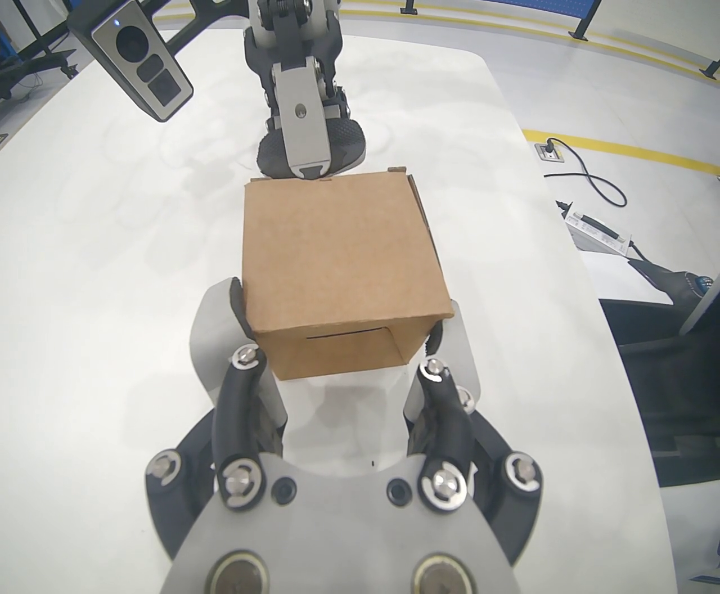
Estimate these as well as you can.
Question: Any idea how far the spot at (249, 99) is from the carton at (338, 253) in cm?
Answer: 30.7

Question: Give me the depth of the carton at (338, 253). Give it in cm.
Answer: 11.8

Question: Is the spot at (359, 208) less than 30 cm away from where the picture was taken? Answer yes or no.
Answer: yes

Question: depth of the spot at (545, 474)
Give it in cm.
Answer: 14.7

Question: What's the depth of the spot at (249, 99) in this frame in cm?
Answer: 30.6

